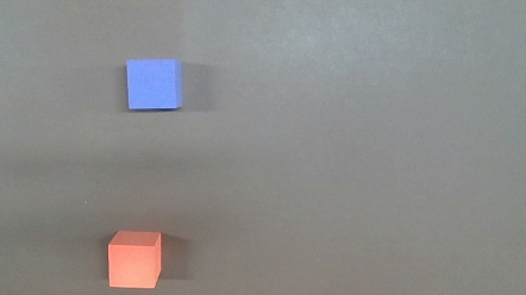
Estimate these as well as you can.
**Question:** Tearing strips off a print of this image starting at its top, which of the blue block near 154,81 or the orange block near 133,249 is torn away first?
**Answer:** the blue block

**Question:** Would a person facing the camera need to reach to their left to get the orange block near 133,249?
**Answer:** no

